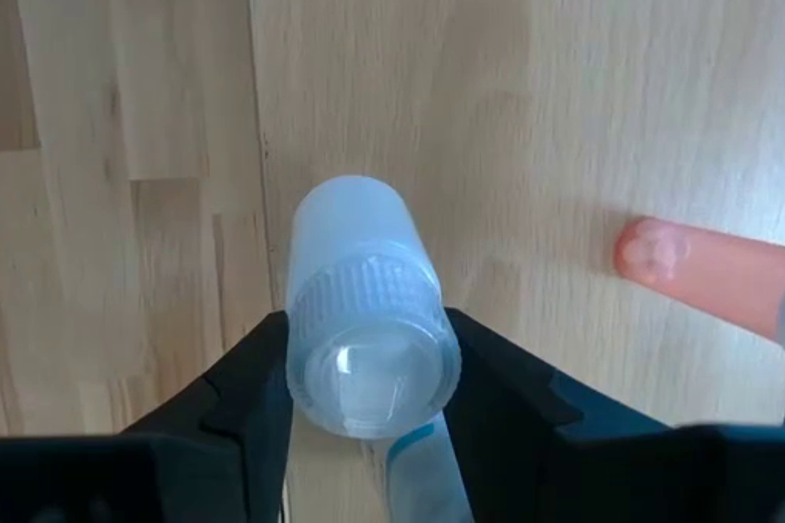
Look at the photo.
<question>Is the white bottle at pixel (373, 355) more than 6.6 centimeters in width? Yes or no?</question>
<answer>No.</answer>
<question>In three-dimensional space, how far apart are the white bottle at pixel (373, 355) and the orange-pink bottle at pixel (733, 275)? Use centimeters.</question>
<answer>10.9 centimeters.</answer>
